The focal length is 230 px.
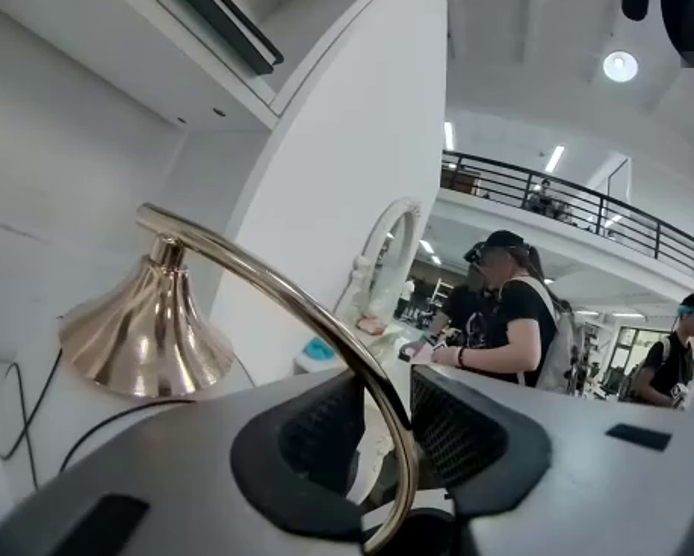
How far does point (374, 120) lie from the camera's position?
679mm

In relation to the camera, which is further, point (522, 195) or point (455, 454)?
point (522, 195)

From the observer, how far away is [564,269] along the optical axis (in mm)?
3176

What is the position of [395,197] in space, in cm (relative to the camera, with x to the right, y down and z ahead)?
(24.1, -41.6, 110.3)

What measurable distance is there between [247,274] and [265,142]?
0.522 feet

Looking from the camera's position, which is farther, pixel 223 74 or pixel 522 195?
pixel 522 195

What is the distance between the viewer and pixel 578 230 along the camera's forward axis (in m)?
2.53

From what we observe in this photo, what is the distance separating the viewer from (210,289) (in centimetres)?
20.9

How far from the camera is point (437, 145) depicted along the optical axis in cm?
139.4

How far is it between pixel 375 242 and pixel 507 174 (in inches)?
161.69

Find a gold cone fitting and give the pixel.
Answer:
(148,321)

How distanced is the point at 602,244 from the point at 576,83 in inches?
142.44

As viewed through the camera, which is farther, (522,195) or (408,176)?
(522,195)

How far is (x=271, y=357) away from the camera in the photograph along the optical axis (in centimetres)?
73.4

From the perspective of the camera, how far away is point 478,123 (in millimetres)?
4195

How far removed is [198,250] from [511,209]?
13.714 ft

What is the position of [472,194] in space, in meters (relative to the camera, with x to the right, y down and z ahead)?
(2.235, -1.509, 3.523)

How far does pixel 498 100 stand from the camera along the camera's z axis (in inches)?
138.75
